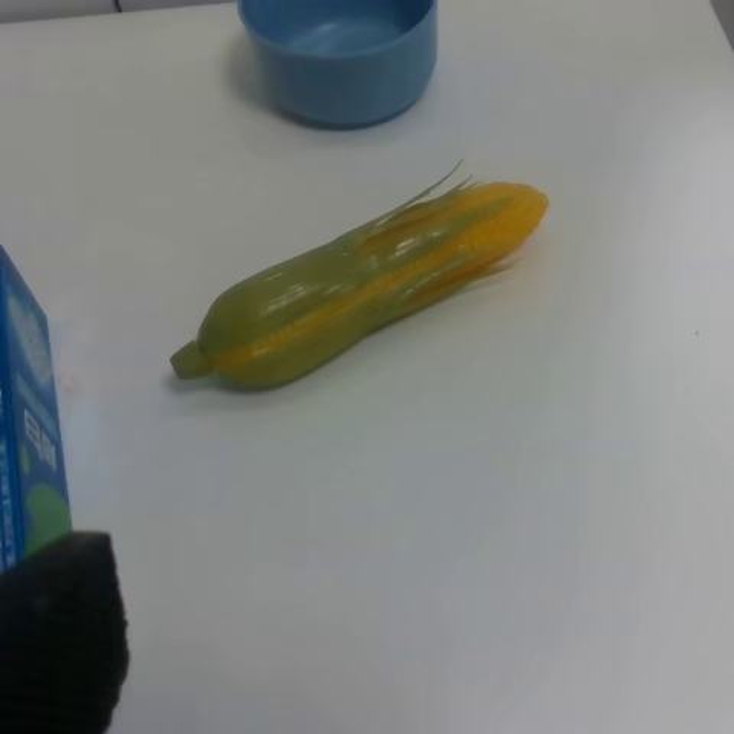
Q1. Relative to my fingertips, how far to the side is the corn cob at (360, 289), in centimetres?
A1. left by 6.2

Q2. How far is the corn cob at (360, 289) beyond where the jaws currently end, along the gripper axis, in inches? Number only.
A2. 12.4

